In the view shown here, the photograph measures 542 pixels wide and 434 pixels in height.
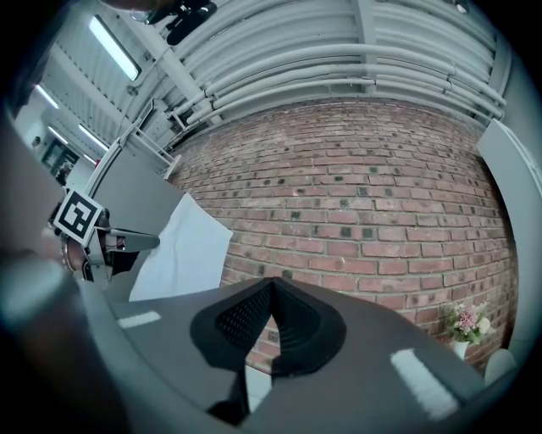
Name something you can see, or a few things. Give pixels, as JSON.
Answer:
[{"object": "sheet", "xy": [182, 249]}]

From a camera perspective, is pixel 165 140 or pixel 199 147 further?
pixel 165 140

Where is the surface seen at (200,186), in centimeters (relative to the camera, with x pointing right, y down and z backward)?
(-53.5, -21.4, -85.3)

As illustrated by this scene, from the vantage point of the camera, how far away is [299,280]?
0.409 m

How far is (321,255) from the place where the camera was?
0.418m

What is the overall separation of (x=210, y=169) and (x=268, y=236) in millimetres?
736

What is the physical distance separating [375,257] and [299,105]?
3.997 ft

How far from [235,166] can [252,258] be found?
599 millimetres

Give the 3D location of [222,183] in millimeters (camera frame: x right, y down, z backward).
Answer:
(-321, -200, -763)

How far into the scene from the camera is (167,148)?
1.634 m

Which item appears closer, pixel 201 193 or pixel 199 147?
pixel 201 193

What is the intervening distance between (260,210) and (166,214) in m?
0.628

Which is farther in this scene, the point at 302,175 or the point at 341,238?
the point at 302,175

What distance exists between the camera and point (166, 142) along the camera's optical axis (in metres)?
1.550

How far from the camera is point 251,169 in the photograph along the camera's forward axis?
72.2 centimetres

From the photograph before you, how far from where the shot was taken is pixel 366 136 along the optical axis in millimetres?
542

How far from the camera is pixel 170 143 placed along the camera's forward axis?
1520 mm

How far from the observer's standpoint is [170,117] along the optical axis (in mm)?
1178
